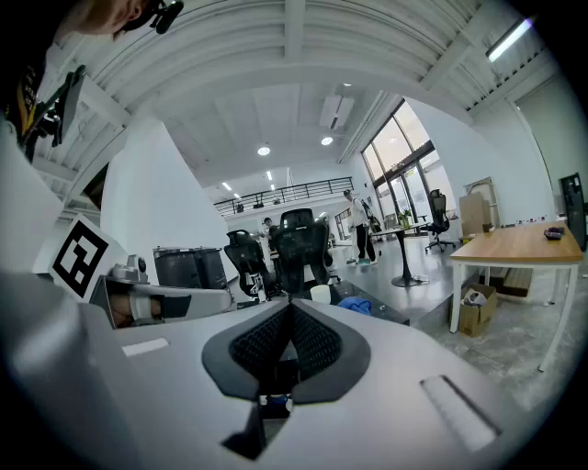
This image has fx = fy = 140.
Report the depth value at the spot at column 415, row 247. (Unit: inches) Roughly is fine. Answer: approx. 112 inches
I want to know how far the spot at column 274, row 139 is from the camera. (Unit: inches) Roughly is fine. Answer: approx. 198 inches
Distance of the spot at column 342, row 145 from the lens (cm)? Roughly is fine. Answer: approx. 564 centimetres
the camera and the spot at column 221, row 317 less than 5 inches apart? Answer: yes
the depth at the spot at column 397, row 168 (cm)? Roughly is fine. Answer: approx. 385 centimetres
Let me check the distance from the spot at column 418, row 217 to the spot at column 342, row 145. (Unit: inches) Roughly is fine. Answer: approx. 176 inches
